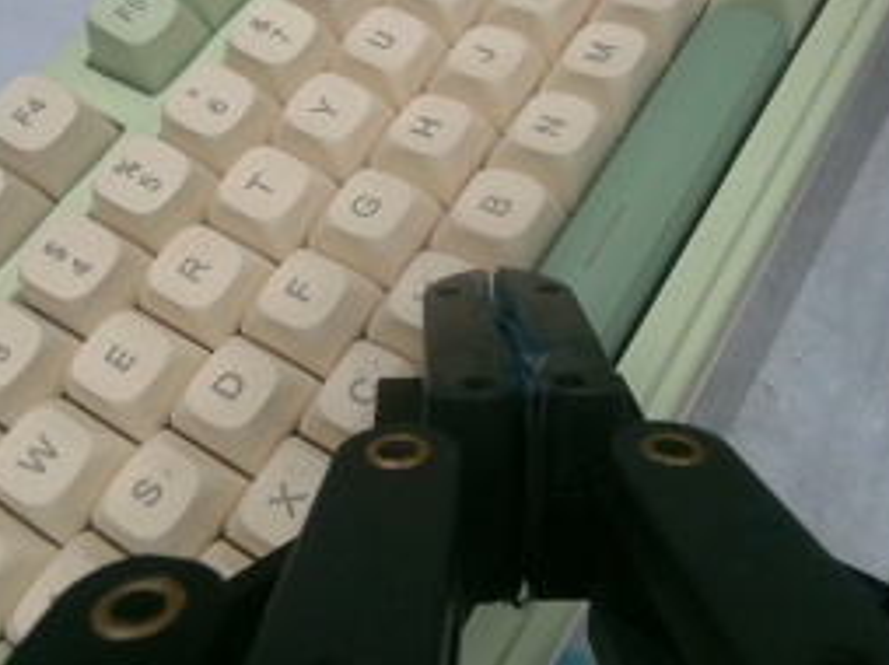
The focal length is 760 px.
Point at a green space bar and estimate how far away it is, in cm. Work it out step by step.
Pixel: (673, 159)
Opposite edges: (623, 145), (711, 195)
Span in the image = √((711 - 623)² + (195 - 145)²) = 101 px
Actual span ≈ 1.7 cm
Depth = focal length · actual span / span in the image = 760 · 1.7 / 101 = 12.8 cm
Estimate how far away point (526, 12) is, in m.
0.141
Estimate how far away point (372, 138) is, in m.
0.136
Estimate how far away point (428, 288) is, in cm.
10.3
